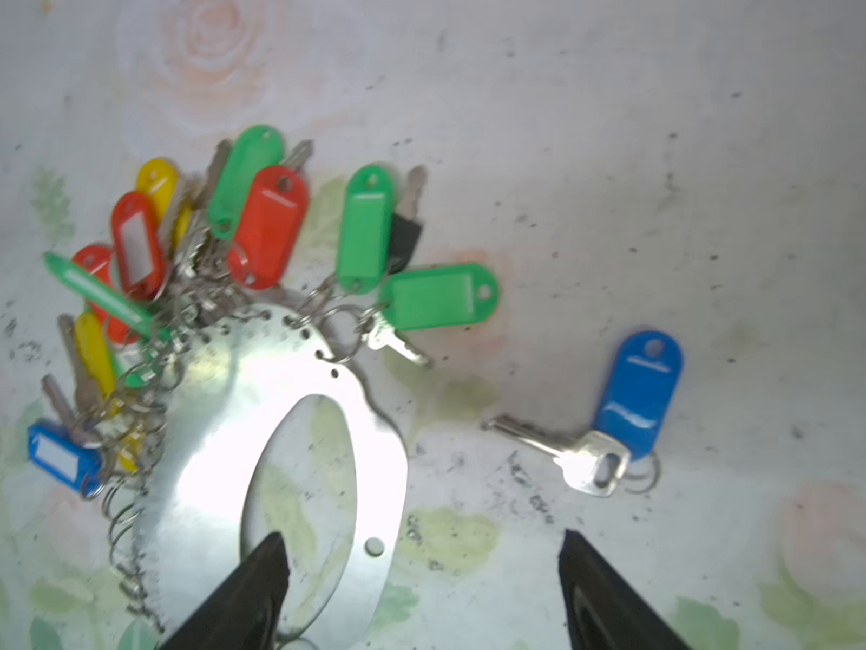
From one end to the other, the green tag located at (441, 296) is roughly 4.7 cm.
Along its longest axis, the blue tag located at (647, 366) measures 4.1 cm.
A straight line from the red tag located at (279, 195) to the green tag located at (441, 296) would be 7.7 cm long.
